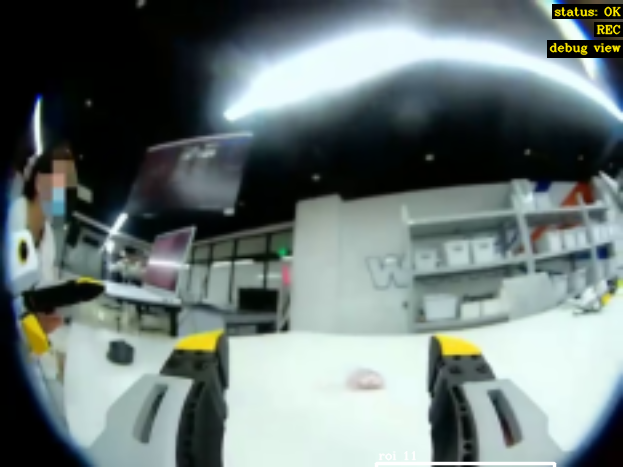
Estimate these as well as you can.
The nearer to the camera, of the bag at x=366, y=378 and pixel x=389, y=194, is the bag at x=366, y=378.
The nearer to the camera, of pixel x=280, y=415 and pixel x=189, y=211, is pixel x=280, y=415.
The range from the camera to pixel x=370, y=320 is 2580 millimeters.
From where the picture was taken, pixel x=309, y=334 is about 1047 millimeters away.
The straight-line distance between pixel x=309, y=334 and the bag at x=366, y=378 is 785 millimeters.
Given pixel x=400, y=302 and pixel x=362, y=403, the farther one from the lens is pixel x=400, y=302.
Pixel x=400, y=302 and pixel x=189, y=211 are 2582 millimeters apart.
